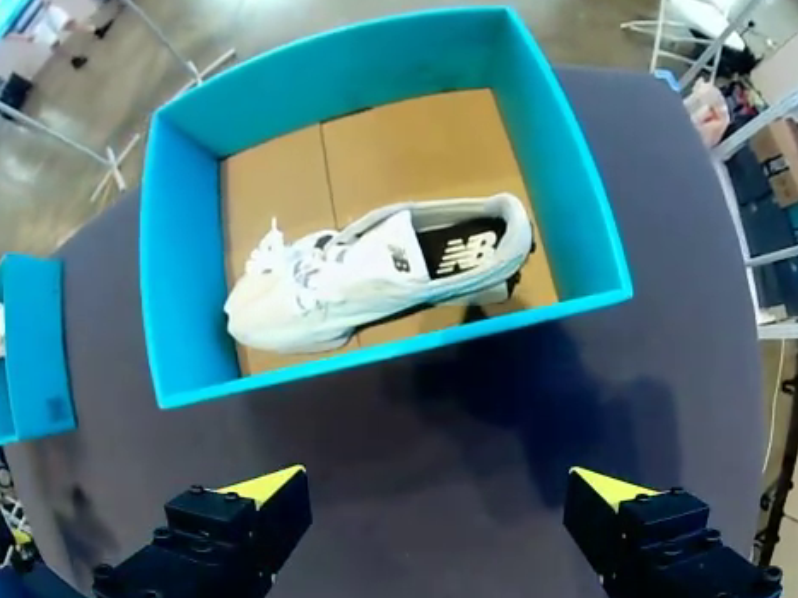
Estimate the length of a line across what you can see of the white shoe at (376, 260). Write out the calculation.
Physical size ~ 8.9 cm
Edge pixels: (370, 210), (385, 322)
Apparent size = sqrt((385 - 370)**2 + (322 - 210)**2) = 113 px
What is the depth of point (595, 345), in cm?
36.3
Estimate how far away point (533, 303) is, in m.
0.358
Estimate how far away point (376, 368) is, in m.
0.363
